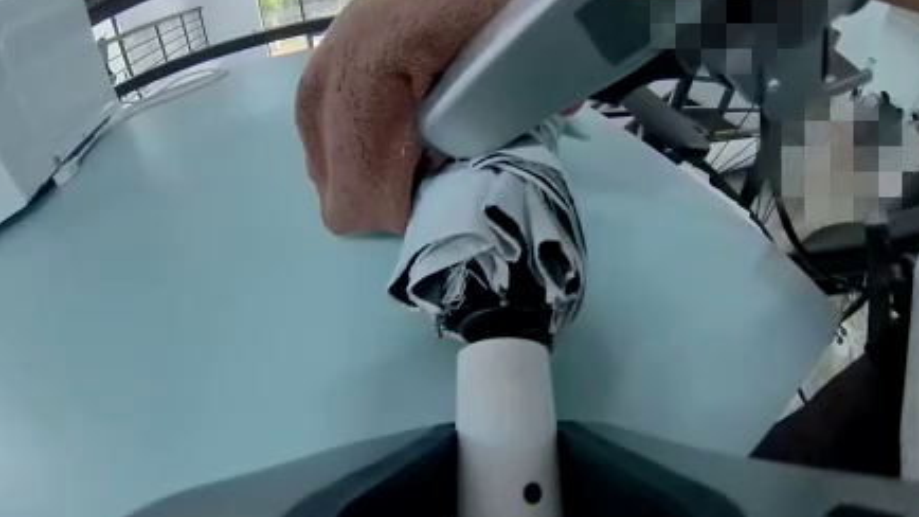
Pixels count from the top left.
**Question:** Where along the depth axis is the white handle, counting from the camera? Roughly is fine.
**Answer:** 8 centimetres

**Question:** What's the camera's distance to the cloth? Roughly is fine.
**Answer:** 9 centimetres

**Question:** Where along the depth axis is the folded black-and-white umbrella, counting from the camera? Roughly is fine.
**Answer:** 10 centimetres

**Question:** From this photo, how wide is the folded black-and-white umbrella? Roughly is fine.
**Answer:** 6 centimetres

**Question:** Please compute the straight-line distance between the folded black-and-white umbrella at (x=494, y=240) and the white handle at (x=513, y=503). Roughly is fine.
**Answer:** 8 centimetres

